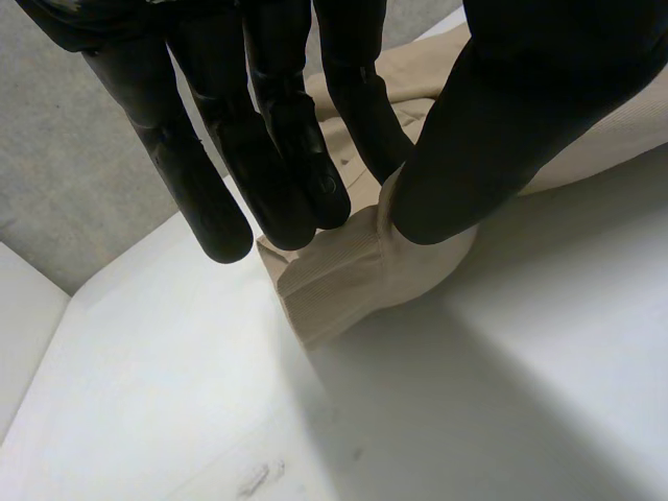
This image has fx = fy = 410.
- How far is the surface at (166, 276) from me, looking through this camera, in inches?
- 19.2 in
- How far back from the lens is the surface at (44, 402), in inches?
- 16.0 in
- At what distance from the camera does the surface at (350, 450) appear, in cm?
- 17.7 cm
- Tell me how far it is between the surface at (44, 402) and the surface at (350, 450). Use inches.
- 15.0 in
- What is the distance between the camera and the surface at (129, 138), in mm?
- 626 mm
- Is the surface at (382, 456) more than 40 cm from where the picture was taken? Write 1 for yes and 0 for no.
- 0
